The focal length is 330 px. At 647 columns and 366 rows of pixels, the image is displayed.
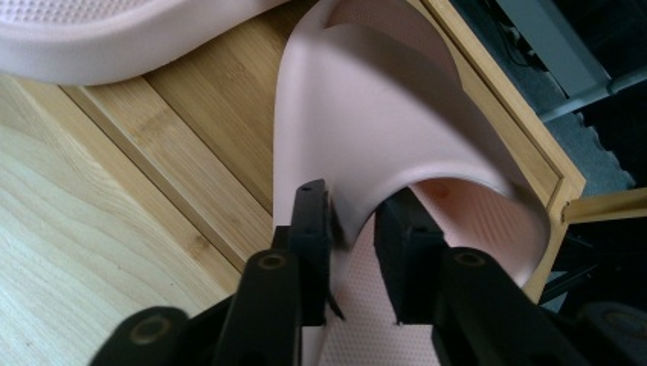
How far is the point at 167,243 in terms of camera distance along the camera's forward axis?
0.972 feet

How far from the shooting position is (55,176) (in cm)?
27.4

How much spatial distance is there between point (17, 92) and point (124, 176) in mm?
107

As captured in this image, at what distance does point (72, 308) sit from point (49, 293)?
20mm

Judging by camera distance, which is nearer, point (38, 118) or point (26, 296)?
point (26, 296)

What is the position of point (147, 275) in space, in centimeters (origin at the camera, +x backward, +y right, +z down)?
(-28.4, -15.1, 8.0)

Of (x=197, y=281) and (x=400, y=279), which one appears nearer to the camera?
(x=400, y=279)

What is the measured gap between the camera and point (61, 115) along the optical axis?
28.6cm

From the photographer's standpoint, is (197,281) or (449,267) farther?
(197,281)

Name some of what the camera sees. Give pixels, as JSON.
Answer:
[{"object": "strap", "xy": [366, 115]}]

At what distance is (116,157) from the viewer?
295mm

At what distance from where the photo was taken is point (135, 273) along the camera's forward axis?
0.923 ft

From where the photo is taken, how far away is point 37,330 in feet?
0.812

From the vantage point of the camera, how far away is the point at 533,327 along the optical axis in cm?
5.2

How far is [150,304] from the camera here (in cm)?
28.1

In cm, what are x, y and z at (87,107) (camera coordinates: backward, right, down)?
(-29.5, -21.1, -6.7)

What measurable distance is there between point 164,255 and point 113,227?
0.156 ft

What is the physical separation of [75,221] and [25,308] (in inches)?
2.74
